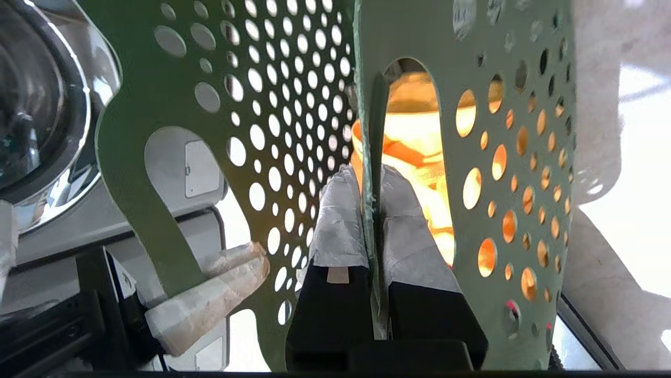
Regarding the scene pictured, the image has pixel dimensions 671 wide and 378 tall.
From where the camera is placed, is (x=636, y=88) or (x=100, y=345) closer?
(x=100, y=345)

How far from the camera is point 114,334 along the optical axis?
161 millimetres

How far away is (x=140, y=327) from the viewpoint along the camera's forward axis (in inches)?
6.69

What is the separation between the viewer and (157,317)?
17.4 centimetres

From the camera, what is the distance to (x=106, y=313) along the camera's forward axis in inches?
6.55

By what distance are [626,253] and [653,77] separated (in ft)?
0.875

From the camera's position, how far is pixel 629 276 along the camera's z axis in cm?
53.5

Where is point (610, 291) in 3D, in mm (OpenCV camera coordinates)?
(453, 166, 553)

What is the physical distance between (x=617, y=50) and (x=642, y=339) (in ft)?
1.495

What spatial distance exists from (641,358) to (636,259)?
0.172 metres

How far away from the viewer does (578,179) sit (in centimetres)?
54.4

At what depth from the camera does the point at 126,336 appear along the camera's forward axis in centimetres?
16.3

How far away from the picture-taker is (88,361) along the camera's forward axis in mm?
155

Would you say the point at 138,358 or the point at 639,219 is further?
the point at 639,219

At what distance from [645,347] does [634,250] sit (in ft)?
0.541

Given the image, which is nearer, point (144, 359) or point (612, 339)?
point (144, 359)

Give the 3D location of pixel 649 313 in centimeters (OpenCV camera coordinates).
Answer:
(49.4, 19.3, 53.0)
